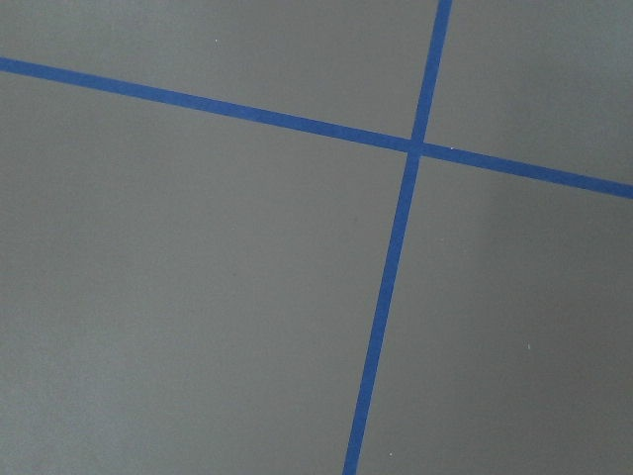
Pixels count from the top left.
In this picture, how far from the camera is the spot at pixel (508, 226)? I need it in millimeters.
349 mm

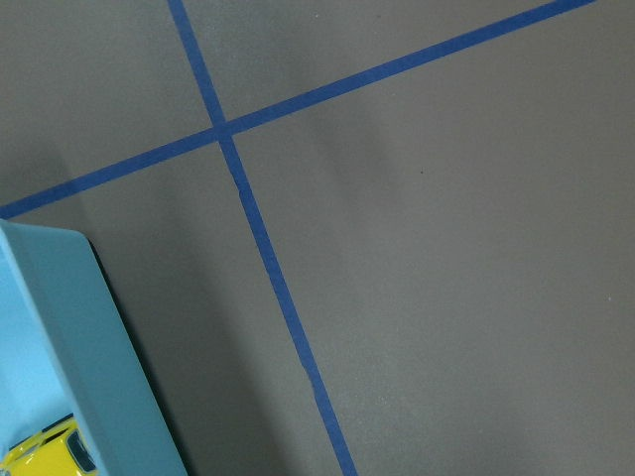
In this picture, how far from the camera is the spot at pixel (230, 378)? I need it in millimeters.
342 mm

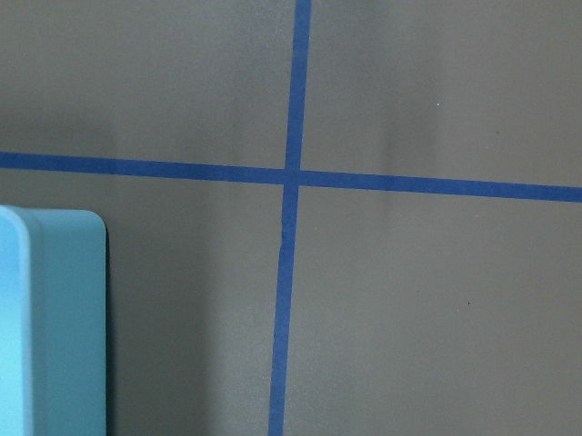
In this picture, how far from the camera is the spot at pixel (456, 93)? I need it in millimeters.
279 mm

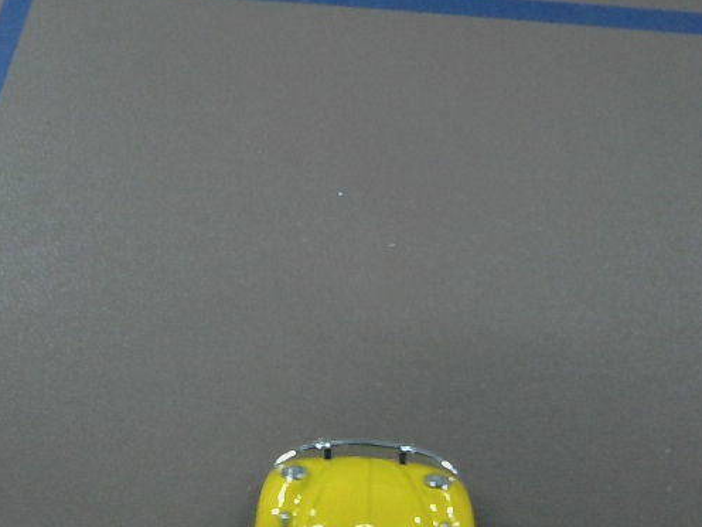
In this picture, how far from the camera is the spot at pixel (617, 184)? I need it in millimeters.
207 mm

